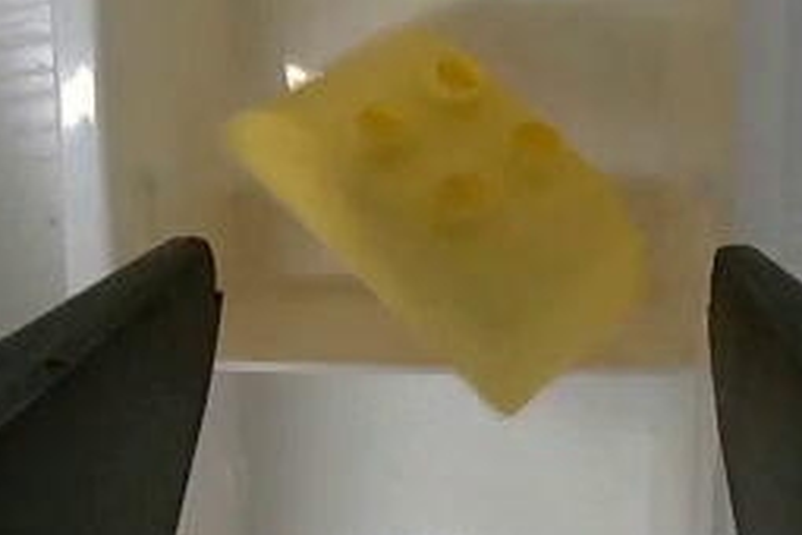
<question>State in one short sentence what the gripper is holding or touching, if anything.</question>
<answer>The gripper does not appear to be holding or touching anything.</answer>
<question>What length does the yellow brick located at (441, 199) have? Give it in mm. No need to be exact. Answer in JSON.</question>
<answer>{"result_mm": 55}</answer>
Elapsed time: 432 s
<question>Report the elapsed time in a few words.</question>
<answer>432 s elapsed</answer>
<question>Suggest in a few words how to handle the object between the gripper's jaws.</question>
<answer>Align jaws with opposite sides, grip gently.</answer>
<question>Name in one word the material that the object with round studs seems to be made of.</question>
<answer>Plastic</answer>
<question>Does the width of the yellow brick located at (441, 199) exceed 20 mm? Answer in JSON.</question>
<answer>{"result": true}</answer>
